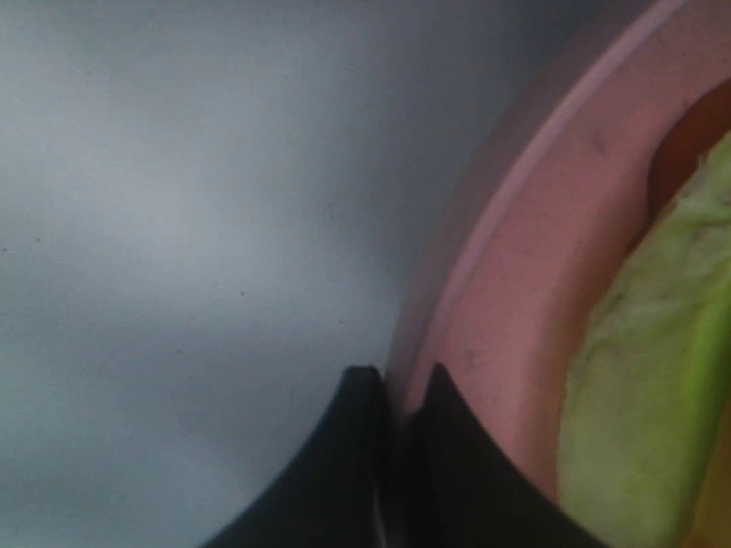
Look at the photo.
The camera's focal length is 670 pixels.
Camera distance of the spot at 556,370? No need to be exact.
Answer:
13 centimeters.
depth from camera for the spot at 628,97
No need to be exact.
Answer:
Approximately 11 centimeters.
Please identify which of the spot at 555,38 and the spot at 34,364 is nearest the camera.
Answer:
Closer: the spot at 34,364
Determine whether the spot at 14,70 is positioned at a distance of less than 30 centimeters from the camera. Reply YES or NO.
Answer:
YES.
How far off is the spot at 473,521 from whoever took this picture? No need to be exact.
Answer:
Roughly 7 centimeters from the viewpoint.
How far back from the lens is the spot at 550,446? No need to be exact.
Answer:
Roughly 13 centimeters from the viewpoint.
